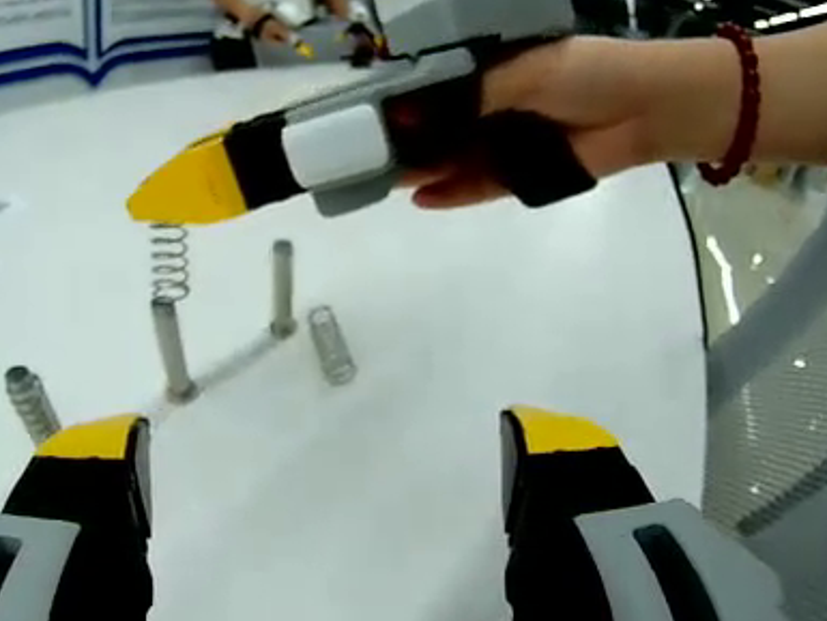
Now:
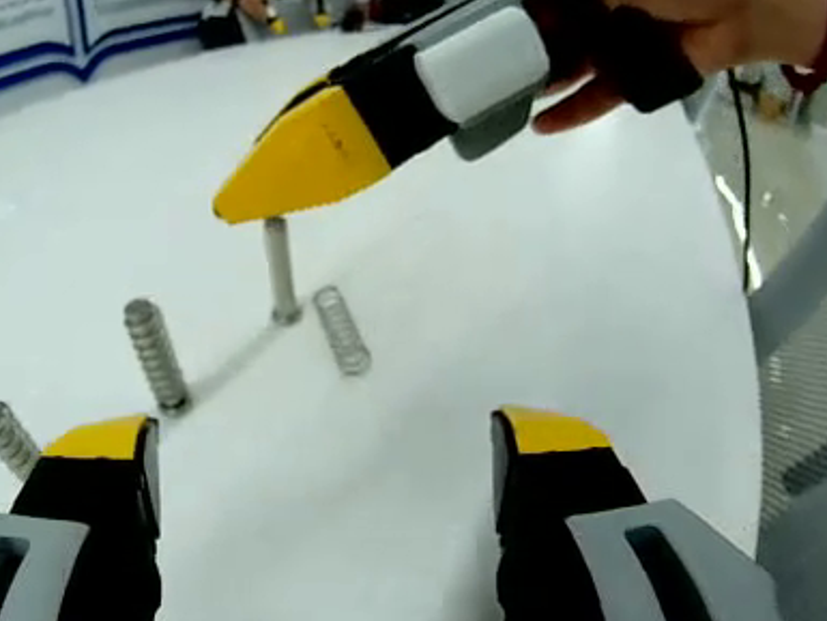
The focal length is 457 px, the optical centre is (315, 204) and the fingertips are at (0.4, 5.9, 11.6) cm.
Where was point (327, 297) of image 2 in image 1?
[321, 315]
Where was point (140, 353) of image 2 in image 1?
[160, 341]
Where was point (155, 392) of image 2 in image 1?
[168, 376]
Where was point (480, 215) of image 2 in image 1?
[467, 257]
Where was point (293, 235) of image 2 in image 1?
[298, 259]
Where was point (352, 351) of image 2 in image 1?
[339, 364]
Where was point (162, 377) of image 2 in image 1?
[174, 364]
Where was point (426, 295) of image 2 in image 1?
[410, 323]
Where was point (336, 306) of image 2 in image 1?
[327, 323]
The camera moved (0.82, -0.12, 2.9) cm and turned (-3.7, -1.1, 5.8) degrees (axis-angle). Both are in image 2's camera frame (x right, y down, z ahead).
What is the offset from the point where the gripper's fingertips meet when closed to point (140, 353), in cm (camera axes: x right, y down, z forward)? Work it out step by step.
Match in image 1: (160, 341)
Lens distortion: large, but it has little effect on this depth
Corrected for the turn = (160, 341) rotated by (3.7, 1.1, -5.8) degrees = (185, 323)
Shift in x = 185 - 140 = 45 px
Pixels from centre = 185 - 315 = -130 px
Depth = (focal length × move right - pixels from centre × move ahead) / shift = (457 × 0.82 - (-130) × 2.9) / 45 = (374.74 - (-377)) / 45 = 751.74 / 45 = 16.7 cm
Right of the camera ≈ -7.0 cm
Down from the camera ≈ 6.0 cm
From the fingertips = (right, down, depth) - fingertips = (-7.0, 6.0, 16.7) - (0.4, 5.9, 11.6) = (-7.4, 0.1, 5.1) cm
Between the fingers? no
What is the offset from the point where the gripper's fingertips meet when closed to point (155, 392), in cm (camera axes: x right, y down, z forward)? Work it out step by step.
Match in image 1: (168, 376)
Lens distortion: large, but it has little effect on this depth
Corrected for the turn = (168, 376) rotated by (3.7, 1.1, -5.8) degrees = (197, 355)
Shift in x = 197 - 155 = 42 px
Pixels from centre = 197 - 315 = -118 px
Depth = (focal length × move right - pixels from centre × move ahead) / shift = (457 × 0.82 - (-118) × 2.9) / 42 = (374.74 - (-342.2)) / 42 = 716.94 / 42 = 17.1 cm
Right of the camera ≈ -6.7 cm
Down from the camera ≈ 7.8 cm
From the fingertips = (right, down, depth) - fingertips = (-6.7, 7.8, 17.1) - (0.4, 5.9, 11.6) = (-7.1, 1.9, 5.5) cm
Between the fingers? no
